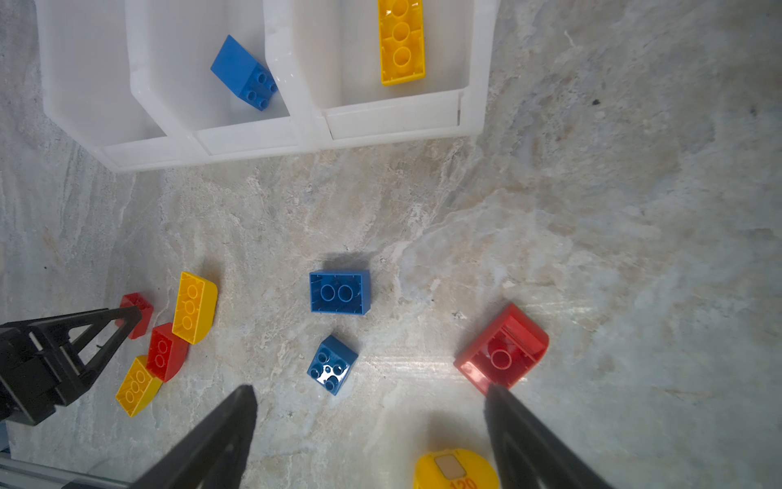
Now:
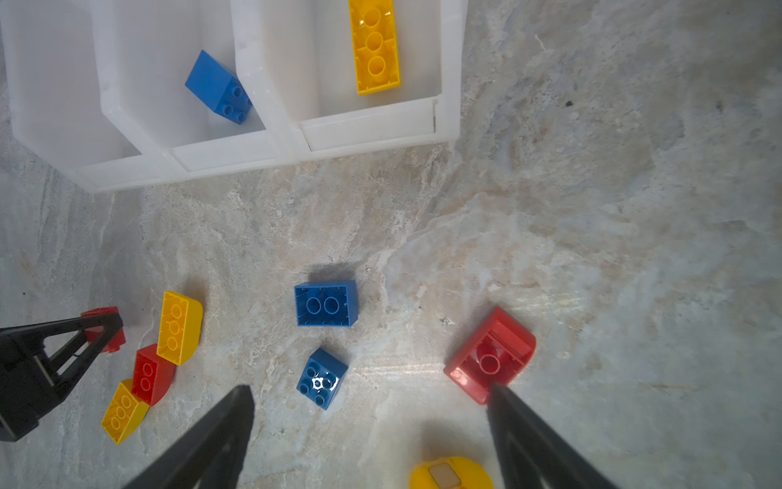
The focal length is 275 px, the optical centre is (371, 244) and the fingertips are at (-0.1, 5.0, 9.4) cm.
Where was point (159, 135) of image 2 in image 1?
[185, 118]
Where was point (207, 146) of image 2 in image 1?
[231, 130]
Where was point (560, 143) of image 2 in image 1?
[584, 142]
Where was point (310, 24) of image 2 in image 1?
[336, 12]
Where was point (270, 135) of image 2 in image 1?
[293, 122]
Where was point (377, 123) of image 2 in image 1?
[401, 114]
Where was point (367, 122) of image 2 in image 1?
[391, 112]
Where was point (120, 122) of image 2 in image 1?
[148, 103]
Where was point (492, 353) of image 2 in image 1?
[504, 349]
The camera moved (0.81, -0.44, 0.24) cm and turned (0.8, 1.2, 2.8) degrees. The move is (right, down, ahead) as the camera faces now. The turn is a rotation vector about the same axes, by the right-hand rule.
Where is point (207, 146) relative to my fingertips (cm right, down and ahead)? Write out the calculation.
In image 1: (231, 130)
Lens distortion: small
Without the rotation = (231, 130) rotated by (-0.8, -1.2, -2.8) degrees = (219, 140)
Disparity in x = 219 - 207 = 12 px
Pixels from centre = 219 - 371 = -152 px
Depth = (focal length * move right - pixels from centre * move ahead) / disparity = (275 * 0.81 - (-152) * 0.24) / 12 = (222.75 - (-36.48)) / 12 = 259.23 / 12 = 21.6 cm
Right of the camera ≈ -12.8 cm
Down from the camera ≈ -7.3 cm
From the fingertips = (right, down, depth) - fingertips = (-12.8, -7.3, 21.6) - (-0.1, 5.0, 9.4) = (-12.7, -12.3, 12.2) cm
Between the fingers? no
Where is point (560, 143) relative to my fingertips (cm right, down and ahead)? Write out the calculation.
In image 1: (584, 142)
Lens distortion: small
Without the rotation = (584, 142) rotated by (-0.8, -1.2, -2.8) degrees = (569, 138)
Disparity in x = 569 - 560 = 9 px, too small to triangulate
Estimated depth ≈ 18.9 cm
Right of the camera ≈ 13.1 cm
Down from the camera ≈ -6.6 cm
From the fingertips = (right, down, depth) - fingertips = (13.1, -6.6, 18.9) - (-0.1, 5.0, 9.4) = (13.2, -11.6, 9.5) cm
Between the fingers? no
